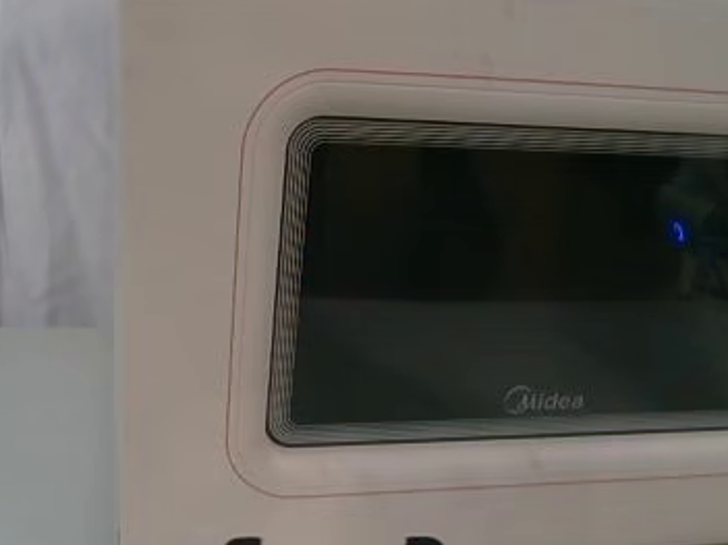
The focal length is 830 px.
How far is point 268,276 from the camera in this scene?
0.277 meters

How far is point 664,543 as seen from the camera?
378 millimetres

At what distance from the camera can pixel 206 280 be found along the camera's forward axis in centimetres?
26.8

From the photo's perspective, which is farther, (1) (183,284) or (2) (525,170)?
(2) (525,170)

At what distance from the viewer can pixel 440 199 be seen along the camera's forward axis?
0.951 feet

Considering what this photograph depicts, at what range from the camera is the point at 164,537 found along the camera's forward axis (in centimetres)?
30.5

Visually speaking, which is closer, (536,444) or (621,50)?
(621,50)

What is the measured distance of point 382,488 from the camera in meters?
0.324

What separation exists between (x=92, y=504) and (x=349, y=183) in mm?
216

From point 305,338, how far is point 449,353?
58 millimetres

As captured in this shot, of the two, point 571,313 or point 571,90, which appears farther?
point 571,313

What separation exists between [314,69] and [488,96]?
6.0 cm

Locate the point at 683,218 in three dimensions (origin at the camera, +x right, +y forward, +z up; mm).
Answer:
(120, 324, 20)

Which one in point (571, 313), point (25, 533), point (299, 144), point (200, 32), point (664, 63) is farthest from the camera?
point (25, 533)

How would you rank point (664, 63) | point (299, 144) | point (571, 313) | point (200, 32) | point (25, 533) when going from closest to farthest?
point (200, 32) < point (299, 144) < point (664, 63) < point (571, 313) < point (25, 533)

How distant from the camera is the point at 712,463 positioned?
368mm

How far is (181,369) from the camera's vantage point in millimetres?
278

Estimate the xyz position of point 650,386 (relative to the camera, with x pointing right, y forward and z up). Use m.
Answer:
(0.118, 0.353, -0.048)

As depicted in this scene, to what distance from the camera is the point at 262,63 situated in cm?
24.6

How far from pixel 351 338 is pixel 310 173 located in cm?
6.8

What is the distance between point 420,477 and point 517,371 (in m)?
0.057

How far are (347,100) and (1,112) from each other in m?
0.405

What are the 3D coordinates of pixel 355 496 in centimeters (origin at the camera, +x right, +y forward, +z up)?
(-0.4, 32.2, -8.8)
